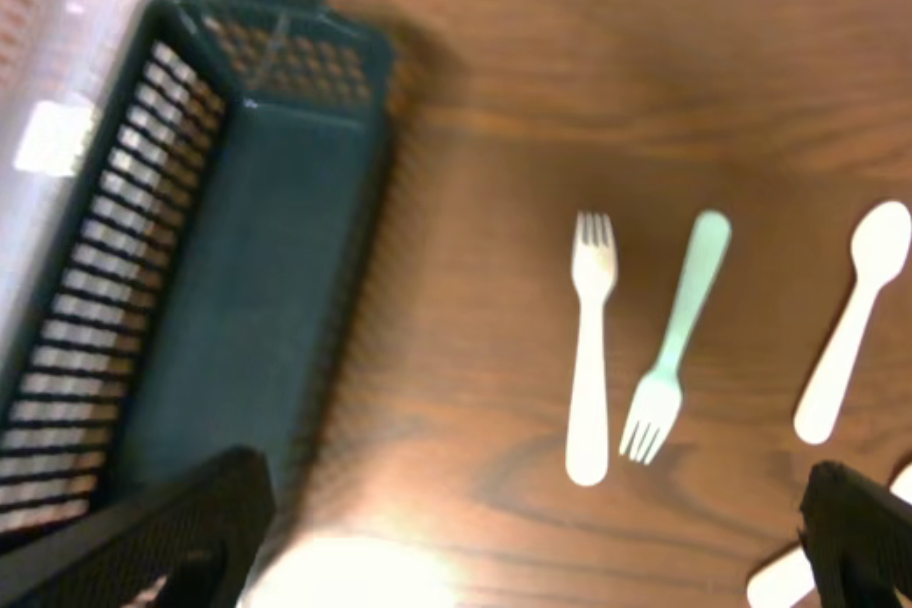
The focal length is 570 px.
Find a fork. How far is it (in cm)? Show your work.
Position in the image: (594, 246)
Endpoints: (587, 486), (596, 214)
Apparent size = √((596 - 587)² + (486 - 214)²) = 272 px
Physical size ≈ 16.4 cm
Distance from the camera = focal length · physical size / apparent size = 570 · 16.4 / 272 = 34.4 cm
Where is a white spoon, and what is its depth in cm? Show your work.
Position in the image: (881, 237)
Endpoints: (813, 444), (894, 202)
Apparent size = √((894 - 813)² + (444 - 202)²) = 255 px
Physical size ≈ 16.5 cm
Distance from the camera = focal length · physical size / apparent size = 570 · 16.5 / 255 = 36.9 cm
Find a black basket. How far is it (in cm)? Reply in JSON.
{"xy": [174, 351], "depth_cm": 32.7}
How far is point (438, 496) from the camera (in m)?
0.319
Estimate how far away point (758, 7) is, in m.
0.400
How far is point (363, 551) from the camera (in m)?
0.311
